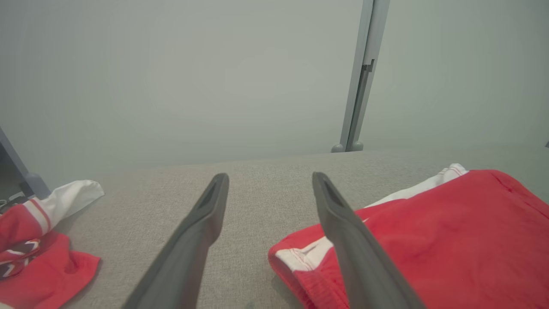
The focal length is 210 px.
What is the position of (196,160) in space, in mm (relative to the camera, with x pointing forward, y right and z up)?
(659, -244, 11)

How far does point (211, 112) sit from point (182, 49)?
166mm

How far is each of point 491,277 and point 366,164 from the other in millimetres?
222

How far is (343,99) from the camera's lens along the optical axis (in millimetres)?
645

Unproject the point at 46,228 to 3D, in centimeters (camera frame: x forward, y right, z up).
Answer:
(21.3, -24.5, -6.9)

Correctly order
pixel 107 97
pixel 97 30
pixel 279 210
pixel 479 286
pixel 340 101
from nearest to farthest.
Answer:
pixel 479 286
pixel 279 210
pixel 97 30
pixel 107 97
pixel 340 101

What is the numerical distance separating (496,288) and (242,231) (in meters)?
0.228

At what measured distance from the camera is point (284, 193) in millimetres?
291

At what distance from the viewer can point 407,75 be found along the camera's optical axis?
2.081ft

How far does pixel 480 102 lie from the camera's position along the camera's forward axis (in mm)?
712

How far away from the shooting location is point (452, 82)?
661mm

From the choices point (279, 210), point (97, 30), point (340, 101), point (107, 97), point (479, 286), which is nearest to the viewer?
point (479, 286)

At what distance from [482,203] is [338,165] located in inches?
7.47

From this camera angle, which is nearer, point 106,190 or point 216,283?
point 216,283

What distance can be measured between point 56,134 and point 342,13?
0.825 metres

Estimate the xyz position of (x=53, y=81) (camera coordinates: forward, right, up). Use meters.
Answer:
(0.485, -0.541, 0.202)

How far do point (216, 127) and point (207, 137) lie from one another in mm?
42

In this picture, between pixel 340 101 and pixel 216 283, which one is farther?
pixel 340 101

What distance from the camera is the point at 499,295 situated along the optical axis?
0.506 feet

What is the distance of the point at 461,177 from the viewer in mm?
265

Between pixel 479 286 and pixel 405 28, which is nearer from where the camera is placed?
pixel 479 286

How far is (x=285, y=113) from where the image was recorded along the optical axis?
63.5cm

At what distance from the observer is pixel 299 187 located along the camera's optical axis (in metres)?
0.302
